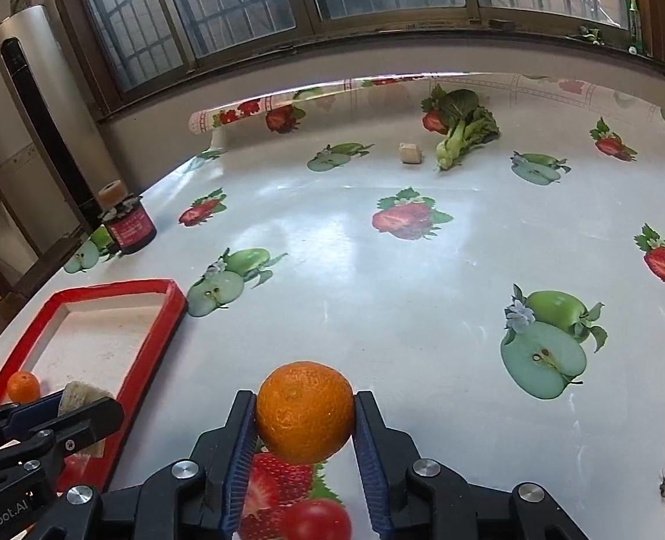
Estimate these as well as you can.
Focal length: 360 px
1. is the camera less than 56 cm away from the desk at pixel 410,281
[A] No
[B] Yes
[B]
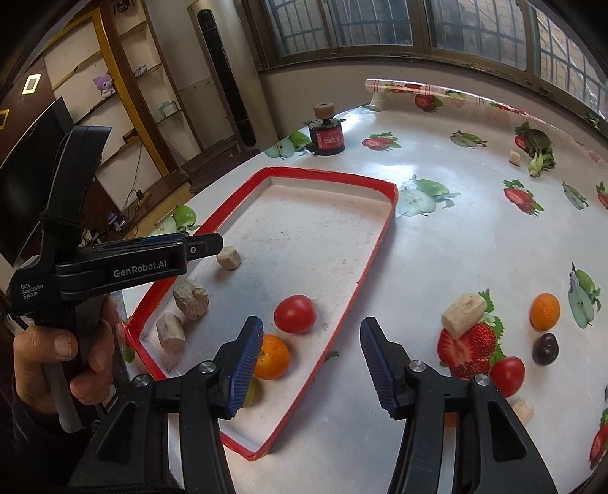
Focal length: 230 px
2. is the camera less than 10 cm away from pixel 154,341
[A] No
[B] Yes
[A]
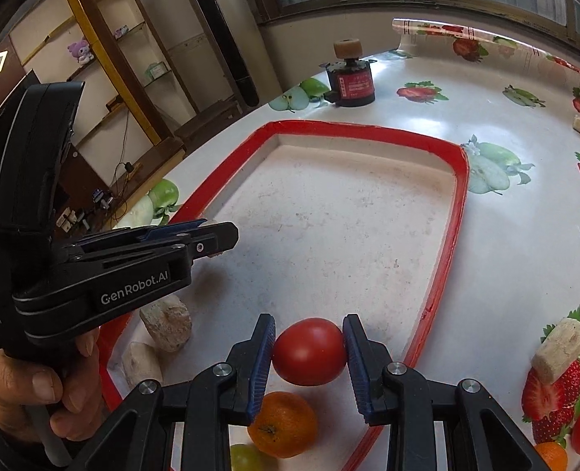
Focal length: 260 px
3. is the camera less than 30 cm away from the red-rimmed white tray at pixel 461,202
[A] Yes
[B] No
[A]
